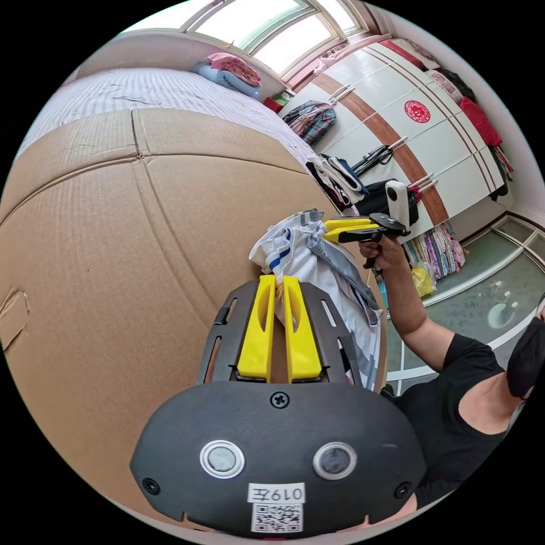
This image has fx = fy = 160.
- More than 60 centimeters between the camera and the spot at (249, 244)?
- no
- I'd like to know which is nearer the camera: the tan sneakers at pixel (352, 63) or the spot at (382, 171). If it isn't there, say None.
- None
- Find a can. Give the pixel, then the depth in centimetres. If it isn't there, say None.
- None
